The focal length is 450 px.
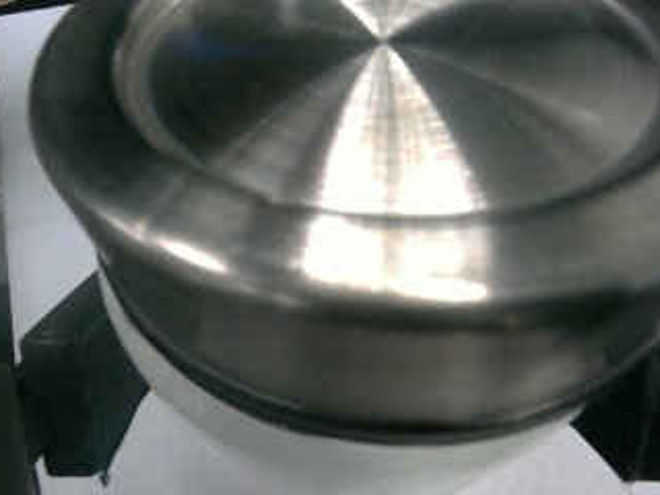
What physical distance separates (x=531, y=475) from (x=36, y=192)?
0.910 ft

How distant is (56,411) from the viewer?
2.53 inches

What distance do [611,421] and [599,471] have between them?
123mm

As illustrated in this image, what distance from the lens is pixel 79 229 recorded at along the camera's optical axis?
22.9cm

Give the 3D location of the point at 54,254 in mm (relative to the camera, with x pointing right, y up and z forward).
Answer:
(-141, -4, 219)

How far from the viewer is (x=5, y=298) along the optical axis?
314 millimetres

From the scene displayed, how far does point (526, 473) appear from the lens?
0.566 ft

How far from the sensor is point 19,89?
298mm

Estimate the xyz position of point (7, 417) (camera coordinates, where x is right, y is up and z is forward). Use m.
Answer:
(-0.040, -0.021, 0.052)

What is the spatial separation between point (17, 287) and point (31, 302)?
0.042 ft

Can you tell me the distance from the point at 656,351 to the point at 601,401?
15 millimetres

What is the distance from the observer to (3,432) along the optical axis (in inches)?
1.96

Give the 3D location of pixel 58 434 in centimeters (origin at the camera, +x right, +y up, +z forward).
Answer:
(-4.2, -2.9, 6.6)

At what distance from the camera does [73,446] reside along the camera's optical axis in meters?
0.07

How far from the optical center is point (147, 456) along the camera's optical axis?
166 mm

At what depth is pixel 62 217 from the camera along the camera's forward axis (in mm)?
232
